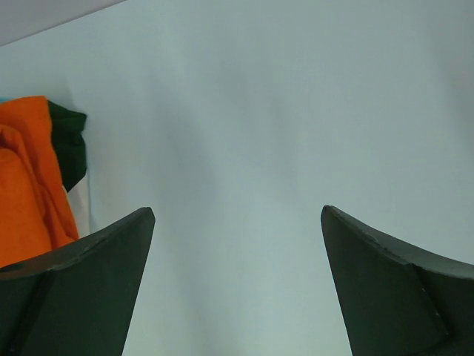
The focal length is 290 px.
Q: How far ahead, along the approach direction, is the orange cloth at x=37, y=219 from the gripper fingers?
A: 2.5 inches
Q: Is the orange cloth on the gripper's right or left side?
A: left
